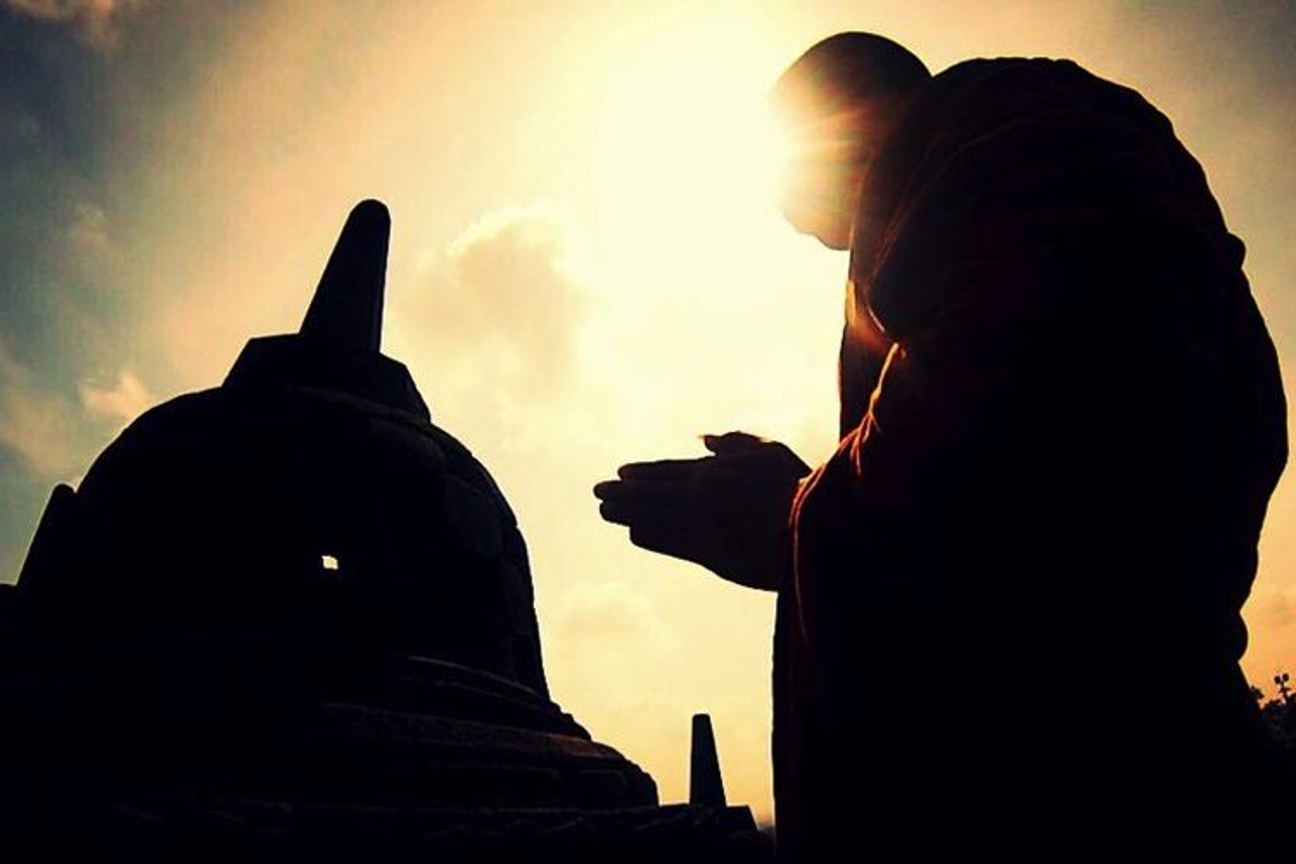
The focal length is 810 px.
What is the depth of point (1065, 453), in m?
0.465
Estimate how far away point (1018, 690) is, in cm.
49.4
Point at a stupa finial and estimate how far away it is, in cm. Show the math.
Location: (353, 284)
Endpoints: (337, 346), (375, 201)
Size in the image = √((375 − 337)² + (346 − 201)²) = 150 px
True size ≈ 80.0 cm
Distance = focal length × true size ÷ size in the image = 810 × 80.0 ÷ 150 = 432.0 cm
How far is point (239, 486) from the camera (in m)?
3.145
